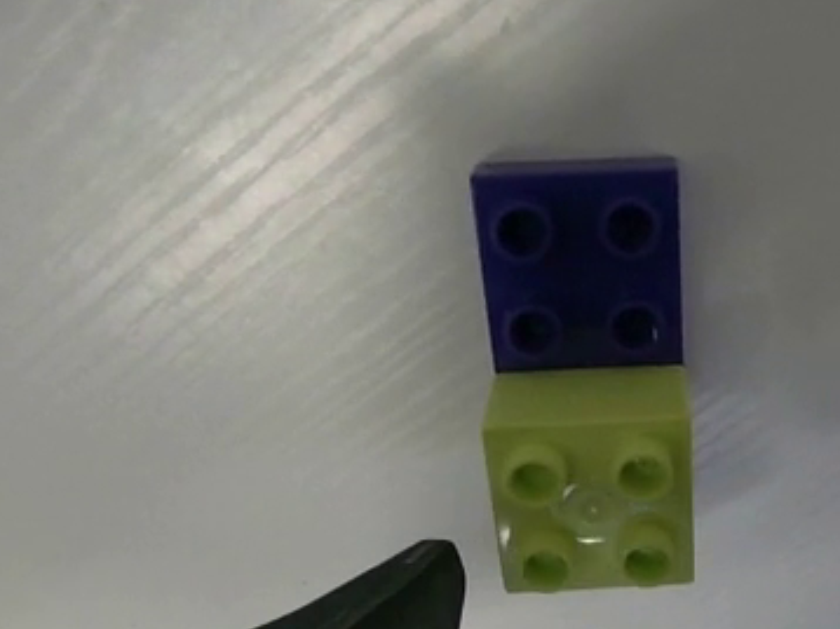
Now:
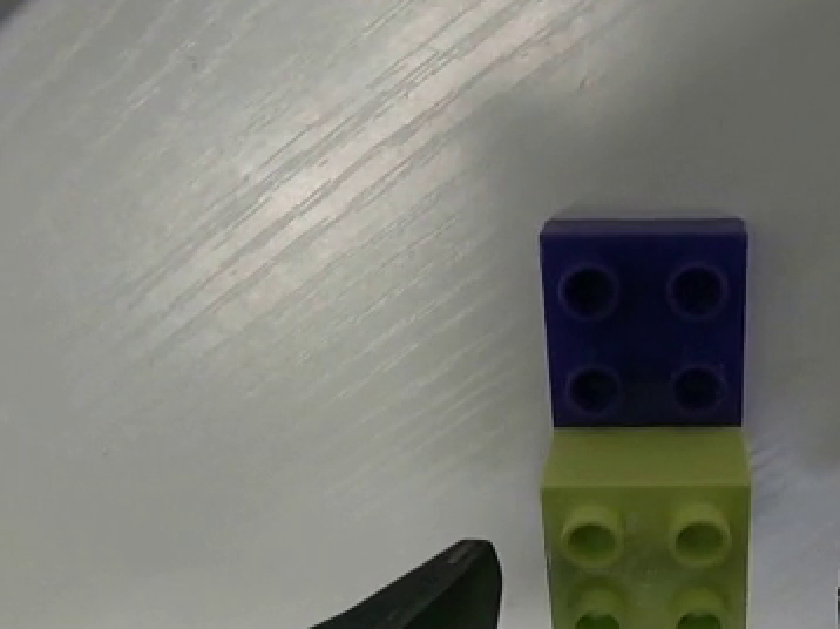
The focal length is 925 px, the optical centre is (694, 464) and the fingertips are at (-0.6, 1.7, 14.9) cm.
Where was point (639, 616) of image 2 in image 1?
[586, 554]
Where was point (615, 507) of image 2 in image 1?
[556, 446]
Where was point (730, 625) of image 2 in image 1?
[679, 560]
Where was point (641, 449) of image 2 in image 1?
[582, 388]
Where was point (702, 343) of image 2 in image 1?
[638, 281]
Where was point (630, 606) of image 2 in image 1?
[576, 545]
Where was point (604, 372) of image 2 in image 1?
[542, 313]
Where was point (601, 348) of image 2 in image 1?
[538, 289]
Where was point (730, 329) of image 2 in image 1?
[665, 266]
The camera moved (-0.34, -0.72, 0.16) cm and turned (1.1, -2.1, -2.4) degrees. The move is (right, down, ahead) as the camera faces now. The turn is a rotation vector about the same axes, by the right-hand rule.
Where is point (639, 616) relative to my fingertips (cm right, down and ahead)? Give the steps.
Same point in image 1: (586, 554)
Lens distortion: small
Without the rotation = (586, 554) rotated by (-1.1, 2.1, 2.4) degrees = (616, 568)
Parallax in y = 568 - 616 = -48 px
Pixels from centre = 568 - 464 = 104 px
Depth = (focal length · move down - pixels from centre · move ahead) / parallax = (925 · (-0.72) - 104 · 0.16) / (-48) = (-666 - 16.64) / (-48) = -682.64 / (-48) = 14.2 cm
Right of the camera = (x - centre x) · depth / focal length = (639 - 694) · 14.2 / 925 = -0.8 cm
Down from the camera = (y - centre y) · depth / focal length = (616 - 464) · 14.2 / 925 = 2.3 cm
Offset = (right, down, depth) - fingertips = (-0.8, 2.3, 14.2) - (-0.6, 1.7, 14.9) = (-0.2, 0.6, -0.7) cm
Between the fingers? yes
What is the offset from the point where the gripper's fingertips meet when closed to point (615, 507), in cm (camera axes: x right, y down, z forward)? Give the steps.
Same point in image 1: (556, 446)
Lens distortion: small
Without the rotation = (556, 446) rotated by (-1.1, 2.1, 2.4) degrees = (591, 459)
Parallax in y = 459 - 507 = -48 px
Pixels from centre = 459 - 464 = -5 px
Depth = (focal length · move down - pixels from centre · move ahead) / parallax = (925 · (-0.72) - (-5) · 0.16) / (-48) = (-666 - (-0.8)) / (-48) = -665.2 / (-48) = 13.9 cm
Right of the camera = (x - centre x) · depth / focal length = (615 - 694) · 13.9 / 925 = -1.2 cm
Down from the camera = (y - centre y) · depth / focal length = (507 - 464) · 13.9 / 925 = 0.6 cm
Offset = (right, down, depth) - fingertips = (-1.2, 0.6, 13.9) - (-0.6, 1.7, 14.9) = (-0.6, -1.1, -1.0) cm
Between the fingers? maybe
